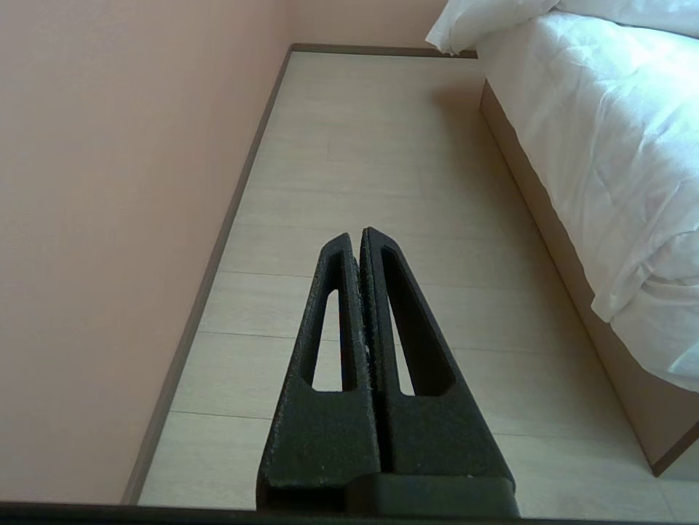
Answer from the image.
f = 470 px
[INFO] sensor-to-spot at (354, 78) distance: 2132 millimetres
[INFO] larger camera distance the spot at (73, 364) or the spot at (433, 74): the spot at (433, 74)
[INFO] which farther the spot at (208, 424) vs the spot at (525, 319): the spot at (525, 319)
